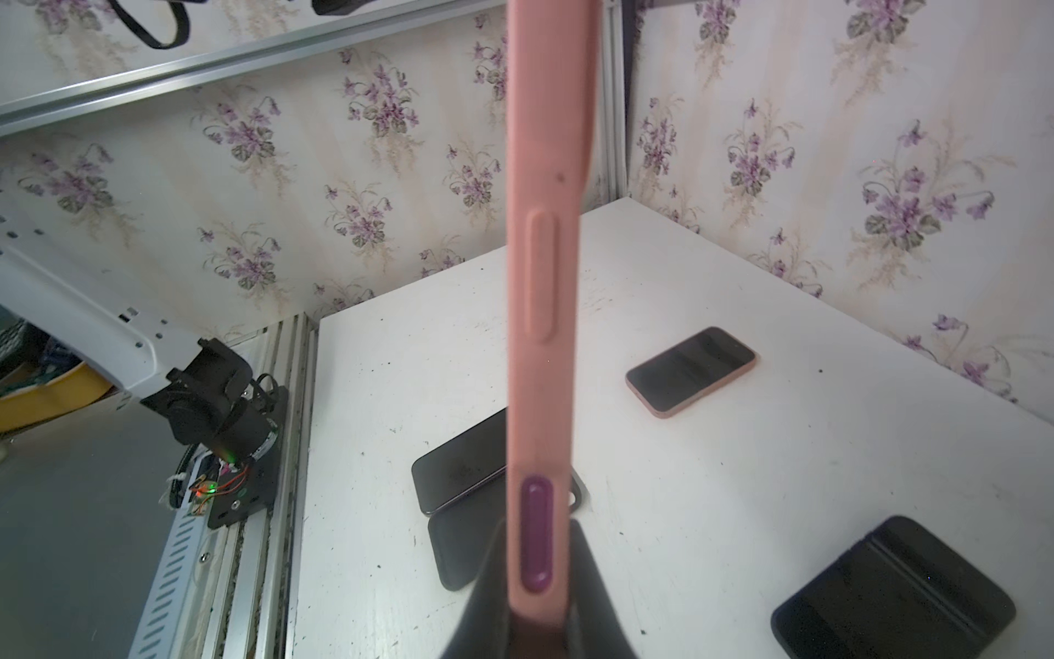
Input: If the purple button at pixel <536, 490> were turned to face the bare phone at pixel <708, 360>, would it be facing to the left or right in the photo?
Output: right
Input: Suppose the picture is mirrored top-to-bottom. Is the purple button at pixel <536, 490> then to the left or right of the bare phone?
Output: left
